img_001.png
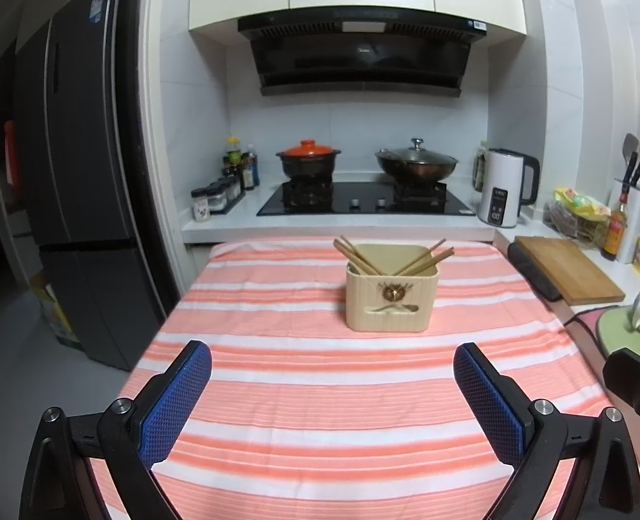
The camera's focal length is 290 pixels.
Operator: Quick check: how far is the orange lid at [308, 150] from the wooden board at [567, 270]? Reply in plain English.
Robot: The wooden board at [567, 270] lies at a distance from the orange lid at [308, 150] of about 92.0 cm.
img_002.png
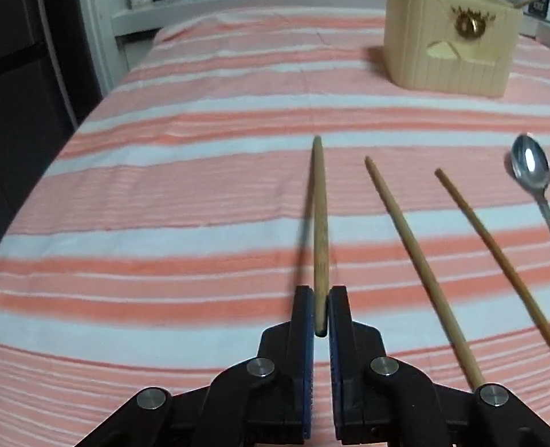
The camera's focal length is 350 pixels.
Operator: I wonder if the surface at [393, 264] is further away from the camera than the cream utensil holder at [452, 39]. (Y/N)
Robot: N
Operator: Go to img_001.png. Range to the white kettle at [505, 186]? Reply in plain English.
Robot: The white kettle at [505, 186] lies at roughly 73.7 cm from the camera.
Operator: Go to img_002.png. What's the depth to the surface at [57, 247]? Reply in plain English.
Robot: The surface at [57, 247] has a depth from the camera of 24.2 cm.
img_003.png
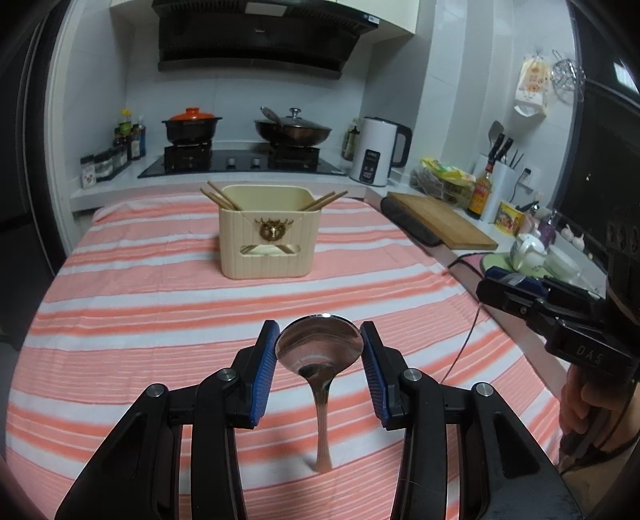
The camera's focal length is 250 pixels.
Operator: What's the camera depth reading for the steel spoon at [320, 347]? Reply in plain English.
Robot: From the viewpoint of this photo, the steel spoon at [320, 347] is 10.5 cm away.
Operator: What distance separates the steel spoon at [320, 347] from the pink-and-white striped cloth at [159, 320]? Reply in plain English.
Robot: The estimated distance from the pink-and-white striped cloth at [159, 320] to the steel spoon at [320, 347] is 29.7 cm.
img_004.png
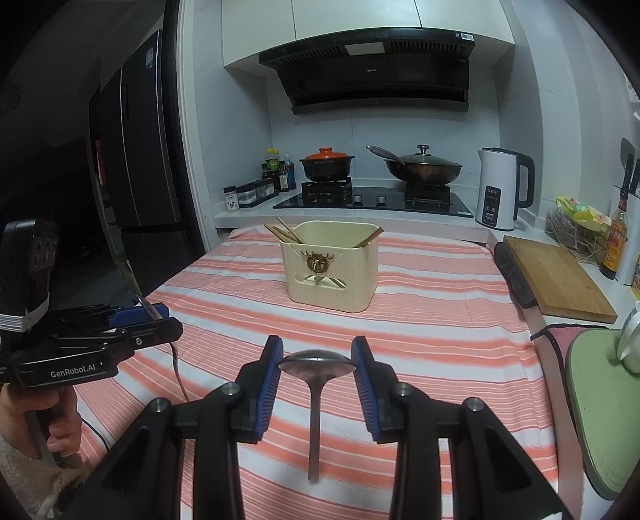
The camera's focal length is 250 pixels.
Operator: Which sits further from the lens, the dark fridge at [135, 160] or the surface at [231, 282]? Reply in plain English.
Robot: Of the surface at [231, 282] and the dark fridge at [135, 160], the one with the larger depth is the dark fridge at [135, 160].
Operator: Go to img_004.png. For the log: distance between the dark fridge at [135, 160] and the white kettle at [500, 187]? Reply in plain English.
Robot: Between the dark fridge at [135, 160] and the white kettle at [500, 187], the distance is 156.1 cm.
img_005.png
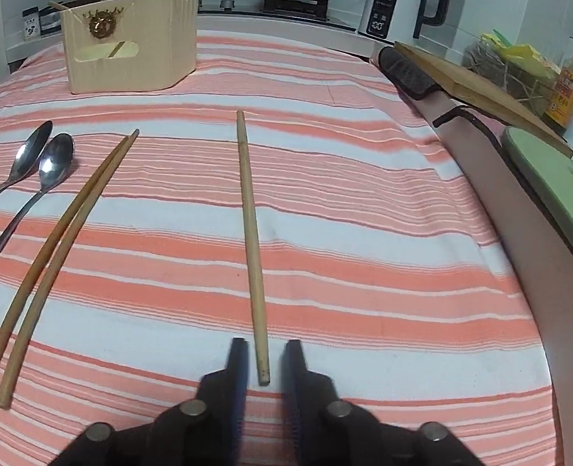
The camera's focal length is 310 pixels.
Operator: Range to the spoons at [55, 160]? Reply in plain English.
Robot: The spoons at [55, 160] sit 18.0 cm from the camera.
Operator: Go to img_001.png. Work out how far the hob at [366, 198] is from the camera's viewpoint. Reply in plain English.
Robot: From the lens, the hob at [366, 198] is about 105.8 cm away.
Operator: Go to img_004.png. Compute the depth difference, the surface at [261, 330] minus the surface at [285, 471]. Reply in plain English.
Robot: Subtracting the depth of the surface at [285, 471] from that of the surface at [261, 330] gives 21.3 cm.
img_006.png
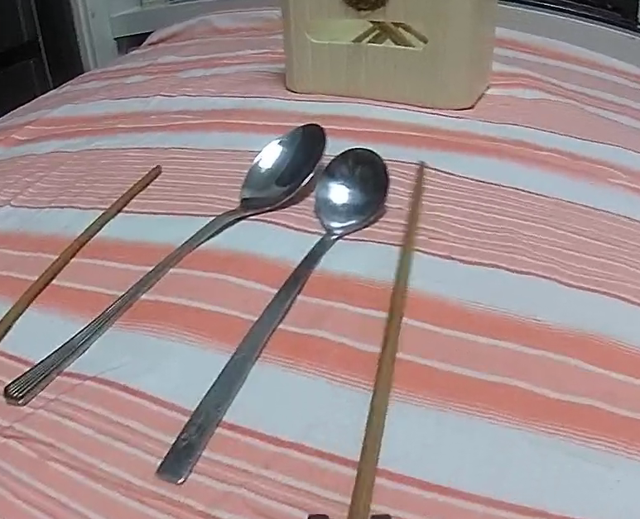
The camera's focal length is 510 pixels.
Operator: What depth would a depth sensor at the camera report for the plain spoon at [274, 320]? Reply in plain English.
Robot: The z-distance from the camera to the plain spoon at [274, 320] is 18.2 cm.
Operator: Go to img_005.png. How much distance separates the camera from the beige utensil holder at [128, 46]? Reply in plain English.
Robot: The beige utensil holder at [128, 46] sits 27.7 cm from the camera.
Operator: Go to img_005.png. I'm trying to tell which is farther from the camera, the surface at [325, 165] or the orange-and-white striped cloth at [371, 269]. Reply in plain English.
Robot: Checking the surface at [325, 165] against the orange-and-white striped cloth at [371, 269], the farther from the camera turns out to be the surface at [325, 165].
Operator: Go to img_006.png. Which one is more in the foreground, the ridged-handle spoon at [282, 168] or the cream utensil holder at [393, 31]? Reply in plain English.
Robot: Of the cream utensil holder at [393, 31] and the ridged-handle spoon at [282, 168], the one nearer the lens is the ridged-handle spoon.
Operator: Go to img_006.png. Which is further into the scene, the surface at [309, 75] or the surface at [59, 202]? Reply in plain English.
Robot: Between the surface at [309, 75] and the surface at [59, 202], the more distant from the lens is the surface at [309, 75].
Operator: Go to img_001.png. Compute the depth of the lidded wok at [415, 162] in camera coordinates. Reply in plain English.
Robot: The lidded wok at [415, 162] is at a depth of 90.2 cm.
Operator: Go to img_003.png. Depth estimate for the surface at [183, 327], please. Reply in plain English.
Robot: Along the camera's viewing axis, the surface at [183, 327] is 29.7 cm out.
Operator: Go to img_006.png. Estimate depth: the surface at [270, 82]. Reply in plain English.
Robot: The scene depth at the surface at [270, 82] is 45.0 cm.
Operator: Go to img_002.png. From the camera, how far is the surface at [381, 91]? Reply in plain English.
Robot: The depth of the surface at [381, 91] is 37.9 cm.
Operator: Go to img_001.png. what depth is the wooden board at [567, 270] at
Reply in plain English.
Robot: Looking through the camera, the wooden board at [567, 270] is about 51.0 cm away.
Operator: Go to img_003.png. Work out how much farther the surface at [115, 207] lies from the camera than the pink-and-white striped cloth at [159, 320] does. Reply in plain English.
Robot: The distance from the camera to the surface at [115, 207] exceeds that to the pink-and-white striped cloth at [159, 320] by 20.6 cm.
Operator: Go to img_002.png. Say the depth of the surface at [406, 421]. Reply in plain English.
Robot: The range from the camera to the surface at [406, 421] is 5.6 cm.
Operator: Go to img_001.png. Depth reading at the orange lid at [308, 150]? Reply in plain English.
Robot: Looking through the camera, the orange lid at [308, 150] is about 101.1 cm away.
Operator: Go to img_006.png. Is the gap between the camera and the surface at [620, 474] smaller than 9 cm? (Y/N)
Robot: N
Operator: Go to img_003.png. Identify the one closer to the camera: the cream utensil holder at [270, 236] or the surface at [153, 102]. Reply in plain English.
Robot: Between the cream utensil holder at [270, 236] and the surface at [153, 102], the lens is nearest to the cream utensil holder at [270, 236].
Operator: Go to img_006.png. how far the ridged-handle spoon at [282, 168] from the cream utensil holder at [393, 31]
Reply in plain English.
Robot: Straight-line distance, the ridged-handle spoon at [282, 168] to the cream utensil holder at [393, 31]: 17.8 cm.
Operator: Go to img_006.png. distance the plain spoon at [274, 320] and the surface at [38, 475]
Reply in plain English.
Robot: The straight-line distance between the plain spoon at [274, 320] and the surface at [38, 475] is 9.8 cm.
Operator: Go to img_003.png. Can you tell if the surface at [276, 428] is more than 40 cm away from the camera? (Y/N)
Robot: N
